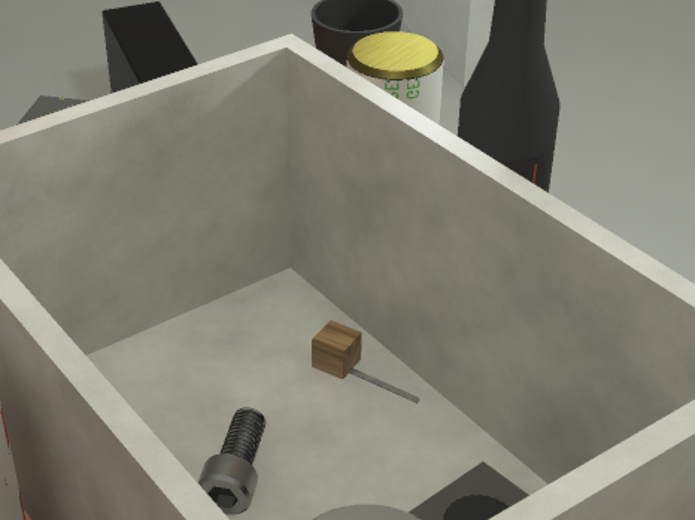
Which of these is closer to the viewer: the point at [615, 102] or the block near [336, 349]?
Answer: block near [336, 349]
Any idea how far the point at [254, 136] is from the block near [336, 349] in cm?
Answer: 14.3
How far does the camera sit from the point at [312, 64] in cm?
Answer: 74.3
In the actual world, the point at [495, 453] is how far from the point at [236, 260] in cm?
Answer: 22.0
